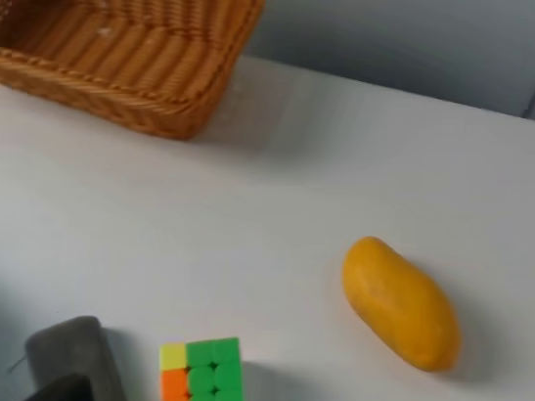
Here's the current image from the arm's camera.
A point one quarter of the way from the block at <94, 372> toward the cube at <201, 386> lies on which side of the block at <94, 372>, right or left?
Answer:
Right
If the block at <94, 372> tows the cube at <201, 386> behind it, which way is the pair heading in the image, left or right?
Answer:
Left
